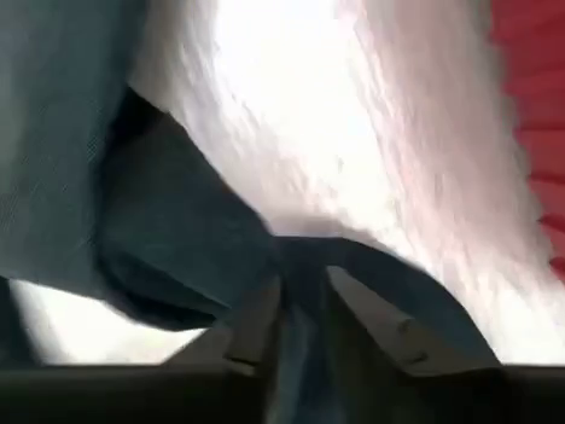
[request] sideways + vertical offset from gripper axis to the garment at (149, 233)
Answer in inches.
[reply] left by 3.1 in and down by 1.4 in
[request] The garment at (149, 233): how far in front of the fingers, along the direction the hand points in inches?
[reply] 4.8 in
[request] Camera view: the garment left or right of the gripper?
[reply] left
